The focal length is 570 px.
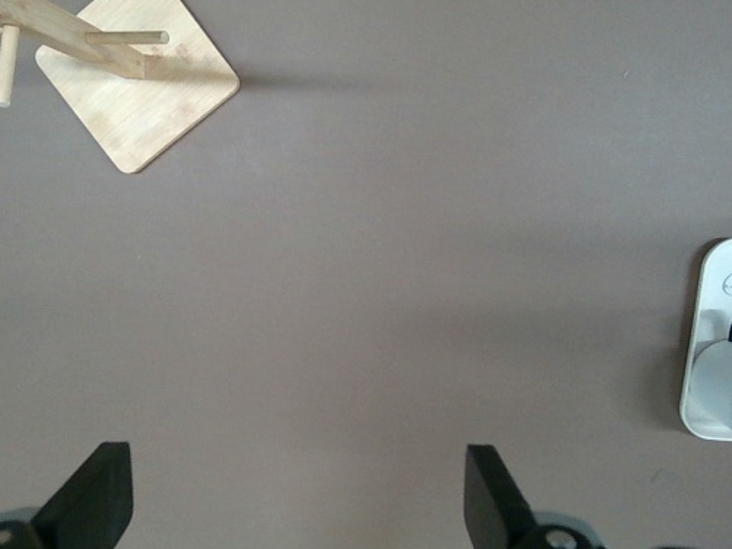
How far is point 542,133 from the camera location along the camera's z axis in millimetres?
594

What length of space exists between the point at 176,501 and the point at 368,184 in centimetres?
43.3

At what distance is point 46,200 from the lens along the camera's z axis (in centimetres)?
60.2

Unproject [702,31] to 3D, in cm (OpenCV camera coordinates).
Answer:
(33.7, -24.5, 57.9)

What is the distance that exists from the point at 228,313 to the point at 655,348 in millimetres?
468

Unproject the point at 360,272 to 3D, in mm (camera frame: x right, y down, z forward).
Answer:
(-7, -3, 617)

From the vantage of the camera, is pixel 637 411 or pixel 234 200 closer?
pixel 234 200

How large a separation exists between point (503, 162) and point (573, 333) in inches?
7.92

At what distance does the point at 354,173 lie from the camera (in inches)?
23.60

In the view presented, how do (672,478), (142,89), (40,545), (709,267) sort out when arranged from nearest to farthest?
(40,545) < (142,89) < (709,267) < (672,478)

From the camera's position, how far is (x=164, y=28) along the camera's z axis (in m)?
0.565

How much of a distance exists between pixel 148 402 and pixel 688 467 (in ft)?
2.020

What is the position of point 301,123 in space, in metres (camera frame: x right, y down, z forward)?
(-0.068, -0.159, 0.591)

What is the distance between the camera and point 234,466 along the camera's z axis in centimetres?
65.3

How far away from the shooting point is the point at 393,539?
668 mm

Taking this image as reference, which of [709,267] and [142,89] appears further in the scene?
[709,267]

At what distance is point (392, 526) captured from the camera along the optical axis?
66.5 cm

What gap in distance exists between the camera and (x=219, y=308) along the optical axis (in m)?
0.622

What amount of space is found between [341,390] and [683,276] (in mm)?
388

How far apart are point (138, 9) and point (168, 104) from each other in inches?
3.95

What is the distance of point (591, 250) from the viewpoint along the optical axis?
0.615 meters

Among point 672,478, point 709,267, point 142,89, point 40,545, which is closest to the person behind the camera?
point 40,545

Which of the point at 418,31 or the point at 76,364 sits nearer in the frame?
the point at 418,31
